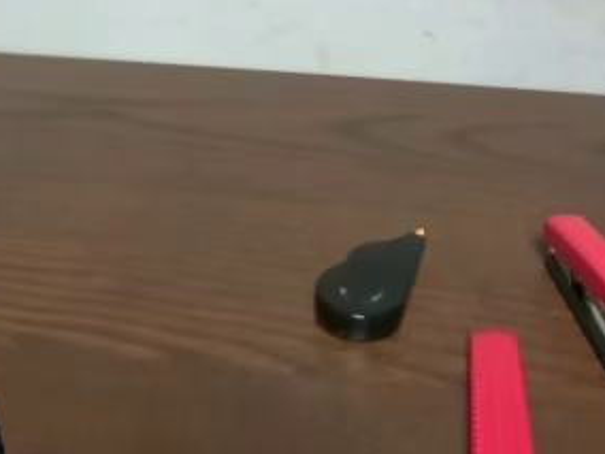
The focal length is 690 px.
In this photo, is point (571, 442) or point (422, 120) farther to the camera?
point (422, 120)

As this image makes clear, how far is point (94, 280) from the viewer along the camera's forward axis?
0.38 metres

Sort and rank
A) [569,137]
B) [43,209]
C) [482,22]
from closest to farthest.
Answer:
[43,209]
[569,137]
[482,22]

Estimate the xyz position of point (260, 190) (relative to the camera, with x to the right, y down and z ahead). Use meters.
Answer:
(-0.027, -0.024, 0.453)

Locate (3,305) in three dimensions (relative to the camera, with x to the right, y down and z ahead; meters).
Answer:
(-0.153, 0.040, 0.358)

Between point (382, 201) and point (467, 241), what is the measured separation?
0.209 ft

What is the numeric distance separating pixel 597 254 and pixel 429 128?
0.22 m

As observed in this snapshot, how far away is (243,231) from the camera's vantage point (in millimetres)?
417

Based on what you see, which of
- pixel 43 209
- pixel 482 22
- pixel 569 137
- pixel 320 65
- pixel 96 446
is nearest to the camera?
pixel 96 446

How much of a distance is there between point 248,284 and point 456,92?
302 mm

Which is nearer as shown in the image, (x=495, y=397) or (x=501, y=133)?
(x=495, y=397)

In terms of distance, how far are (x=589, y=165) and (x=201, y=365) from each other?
0.32 meters

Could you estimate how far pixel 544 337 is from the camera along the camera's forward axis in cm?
34.6

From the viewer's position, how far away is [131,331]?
1.133 feet

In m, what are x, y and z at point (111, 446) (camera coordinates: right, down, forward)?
(-0.078, 0.090, 0.290)

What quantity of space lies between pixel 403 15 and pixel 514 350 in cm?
34.0

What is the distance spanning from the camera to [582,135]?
0.53 meters

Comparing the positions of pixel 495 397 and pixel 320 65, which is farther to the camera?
pixel 320 65

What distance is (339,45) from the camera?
1.935ft

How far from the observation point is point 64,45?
0.62 meters

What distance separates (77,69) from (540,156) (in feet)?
1.30

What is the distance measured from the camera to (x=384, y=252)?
374 mm

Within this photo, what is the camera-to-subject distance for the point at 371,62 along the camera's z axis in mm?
596
